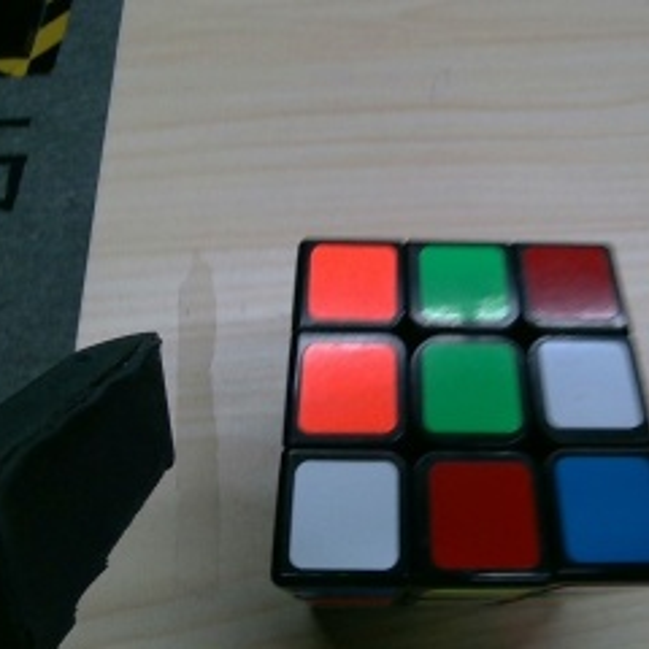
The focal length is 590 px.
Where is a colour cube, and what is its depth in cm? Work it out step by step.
Location: (471, 490)
Edge pixels: (285, 423), (647, 423)
Apparent size = 647 - 285 = 362 px
Actual size ≈ 5.4 cm
Distance = focal length · actual size / apparent size = 590 · 5.4 / 362 = 8.8 cm
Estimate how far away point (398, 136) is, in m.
0.193
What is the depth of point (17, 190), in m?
0.955
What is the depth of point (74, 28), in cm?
115.4
